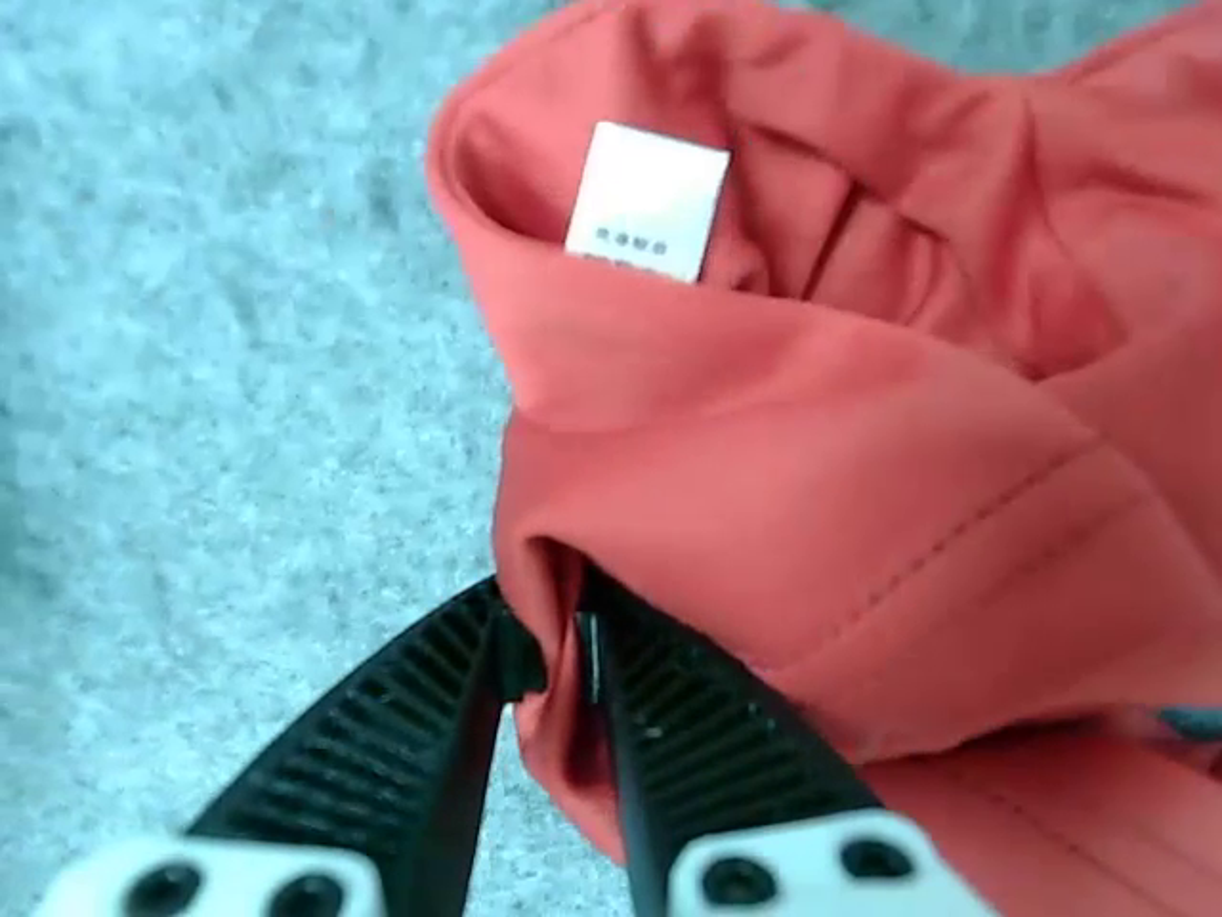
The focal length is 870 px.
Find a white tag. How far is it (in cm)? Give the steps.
Position in the image: (650, 199)
Endpoints: (580, 184), (715, 219)
Apparent size = √((715 − 580)² + (219 − 184)²) = 139 px
Real size ≈ 1.7 cm
Distance = focal length × real size ÷ apparent size = 870 × 1.7 ÷ 139 = 10.6 cm
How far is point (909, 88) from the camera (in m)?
0.101
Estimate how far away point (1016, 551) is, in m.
0.100
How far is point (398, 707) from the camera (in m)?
0.096
